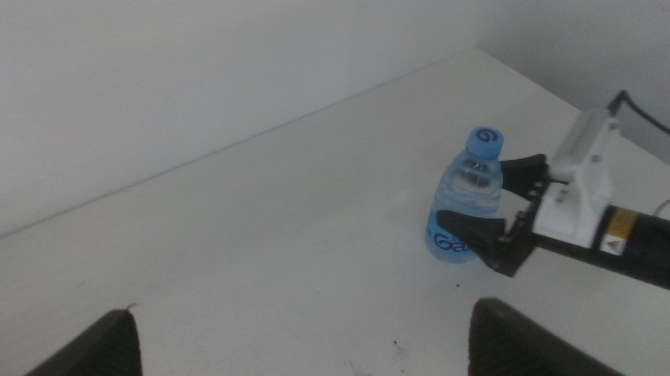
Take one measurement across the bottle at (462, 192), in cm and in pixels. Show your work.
Actual span: about 5.9 cm
Edges: (438, 186), (498, 202)
Span in the image = sqrt((498 - 438)^2 + (202 - 186)^2) = 62 px
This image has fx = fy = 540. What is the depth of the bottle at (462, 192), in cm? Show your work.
Depth = focal length * actual span / span in the image = 540 * 5.9 / 62 = 51.4 cm
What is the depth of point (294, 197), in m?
0.673
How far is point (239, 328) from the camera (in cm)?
55.4
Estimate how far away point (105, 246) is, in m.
0.630
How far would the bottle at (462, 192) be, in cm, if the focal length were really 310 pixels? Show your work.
Depth = focal length * actual span / span in the image = 310 * 5.9 / 62 = 29.5 cm
